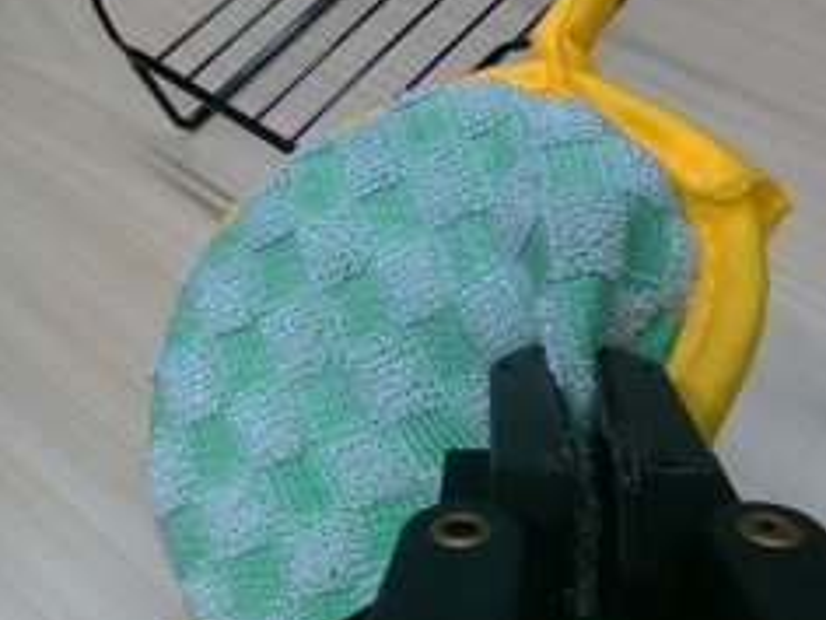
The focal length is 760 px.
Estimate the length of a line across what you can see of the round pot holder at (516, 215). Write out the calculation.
True size ≈ 12.3 cm
Edge pixels: (151, 502), (719, 148)
Size in pixels = √((719 - 151)² + (502 - 148)²) = 669 px
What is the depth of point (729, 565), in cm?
6.6
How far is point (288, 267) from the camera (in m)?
0.143
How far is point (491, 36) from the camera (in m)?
0.311
